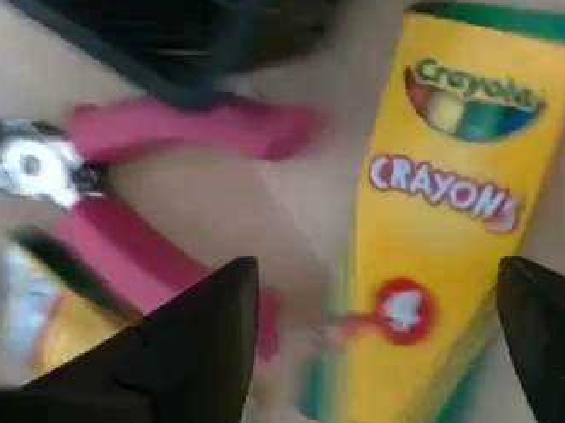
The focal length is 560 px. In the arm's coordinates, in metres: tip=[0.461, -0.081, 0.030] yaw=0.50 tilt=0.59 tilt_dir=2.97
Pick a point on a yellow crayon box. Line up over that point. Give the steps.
Yellow crayon box: at (458, 234)
Where the gripper would land: (412, 264)
Offset right in the picture ≈ 0.011 m
Offset up in the picture ≈ 0.007 m
Picture right, in the arm's axes = (cos(yaw), sin(yaw)) = (cos(0.50), sin(0.50)) = (0.878, 0.479)
Picture up, in the arm's axes = (-sin(yaw), cos(yaw)) = (-0.479, 0.878)
Move = offset right × picture right + offset up × picture up = 0.011 × (0.878, 0.479) + 0.007 × (-0.479, 0.878) = (0.006, 0.011) m
Target = tip + move = (0.461, -0.081) + (0.006, 0.011) = (0.467, -0.070) m
Length of the move = √(0.006² + 0.011²) = 0.013 m
Lined up already (within 0.02 m)? 0.013 < 0.02, so yes
